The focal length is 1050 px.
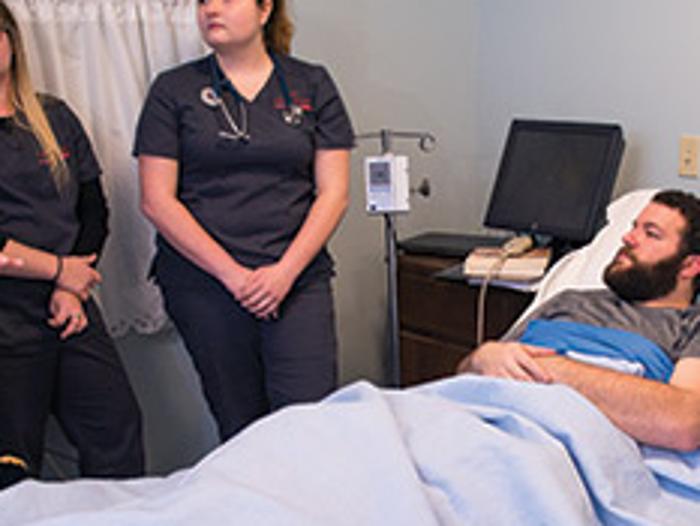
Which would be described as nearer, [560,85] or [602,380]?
[602,380]

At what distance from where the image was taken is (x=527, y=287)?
9.11 ft

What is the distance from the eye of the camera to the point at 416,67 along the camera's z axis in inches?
136

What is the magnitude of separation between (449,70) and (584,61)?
0.50m

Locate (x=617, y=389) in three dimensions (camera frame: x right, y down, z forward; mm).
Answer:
(469, 221, 1793)

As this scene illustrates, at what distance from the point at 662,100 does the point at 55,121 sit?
1.60 metres

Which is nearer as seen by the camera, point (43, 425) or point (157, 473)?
point (43, 425)

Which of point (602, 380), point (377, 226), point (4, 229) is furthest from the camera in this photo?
point (377, 226)

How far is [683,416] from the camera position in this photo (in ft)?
5.83

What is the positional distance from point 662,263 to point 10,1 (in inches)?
65.3

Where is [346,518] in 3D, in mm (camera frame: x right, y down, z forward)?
(-2, 360, 1454)

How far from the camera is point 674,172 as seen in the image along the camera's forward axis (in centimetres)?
295

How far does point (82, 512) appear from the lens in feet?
4.85

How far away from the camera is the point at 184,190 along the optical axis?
2.62 metres

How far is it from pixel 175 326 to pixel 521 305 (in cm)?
93

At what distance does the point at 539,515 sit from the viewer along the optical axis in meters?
1.53

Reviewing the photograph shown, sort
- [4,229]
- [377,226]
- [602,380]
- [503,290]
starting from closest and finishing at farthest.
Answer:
[602,380] < [4,229] < [503,290] < [377,226]

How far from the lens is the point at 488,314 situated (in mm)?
2913

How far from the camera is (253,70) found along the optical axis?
8.58ft

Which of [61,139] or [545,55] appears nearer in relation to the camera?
[61,139]

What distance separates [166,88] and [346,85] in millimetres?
843

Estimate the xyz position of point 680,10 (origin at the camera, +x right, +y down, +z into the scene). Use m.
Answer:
(0.90, -0.67, 2.90)

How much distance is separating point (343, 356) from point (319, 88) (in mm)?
1079
